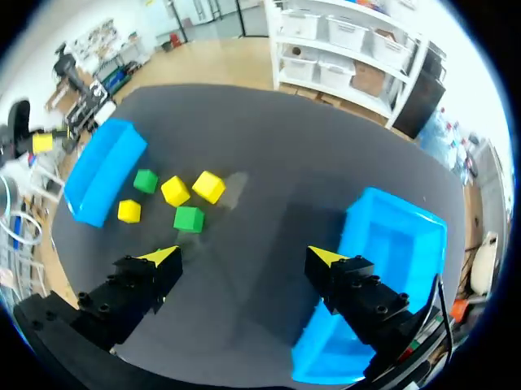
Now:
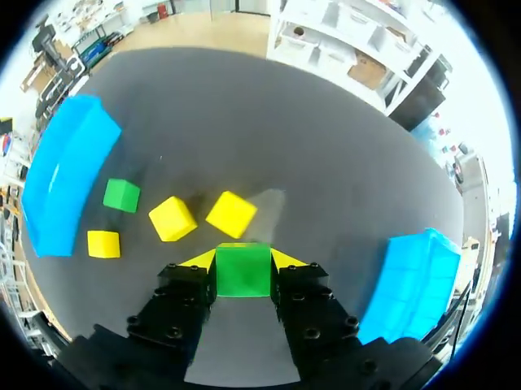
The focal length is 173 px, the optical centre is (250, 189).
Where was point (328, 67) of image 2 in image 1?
[330, 82]
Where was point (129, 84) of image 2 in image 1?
[151, 111]
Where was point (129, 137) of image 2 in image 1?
[152, 147]
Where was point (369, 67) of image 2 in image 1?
[368, 74]
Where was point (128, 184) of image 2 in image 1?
[151, 173]
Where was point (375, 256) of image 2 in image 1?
[330, 223]
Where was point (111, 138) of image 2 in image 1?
[140, 149]
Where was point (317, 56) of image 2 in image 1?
[319, 72]
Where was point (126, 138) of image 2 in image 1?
[150, 148]
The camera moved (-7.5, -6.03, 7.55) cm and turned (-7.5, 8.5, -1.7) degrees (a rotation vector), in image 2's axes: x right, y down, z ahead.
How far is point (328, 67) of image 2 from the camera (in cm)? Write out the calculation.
Same point in image 1: (330, 82)
Lens distortion: too large to triangulate
Depth by eye ~ 96.1 cm
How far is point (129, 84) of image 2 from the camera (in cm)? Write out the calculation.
Same point in image 1: (151, 111)
Lens distortion: too large to triangulate
Depth by eye ~ 22.5 cm
